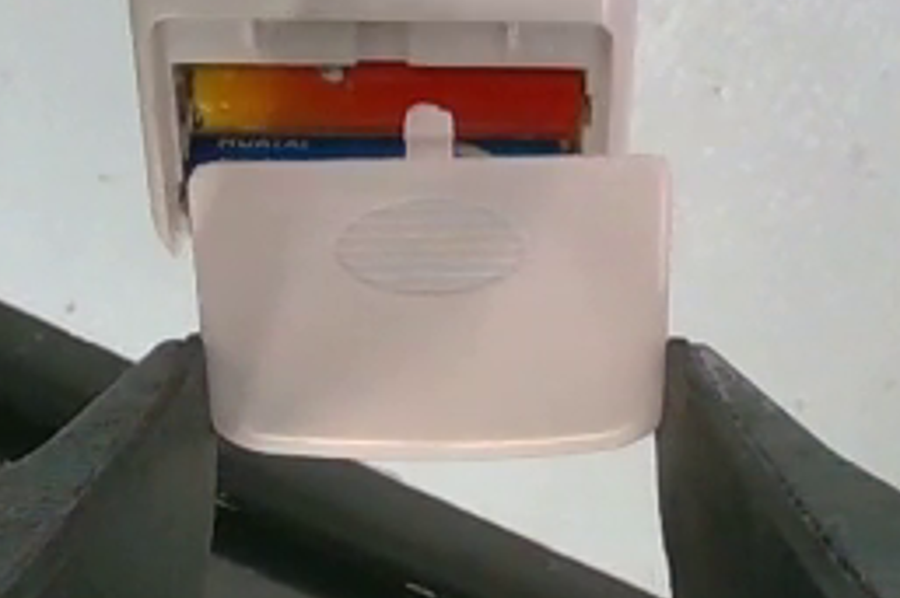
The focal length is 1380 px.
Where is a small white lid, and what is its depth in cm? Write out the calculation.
Pixel: (439, 305)
Opposite edges: (201, 293), (667, 293)
Size in the image = 667 - 201 = 466 px
Actual size ~ 4.8 cm
Depth = focal length * actual size / size in the image = 1380 * 4.8 / 466 = 14.2 cm
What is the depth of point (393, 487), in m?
0.381
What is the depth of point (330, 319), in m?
0.142
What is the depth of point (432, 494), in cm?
37.9
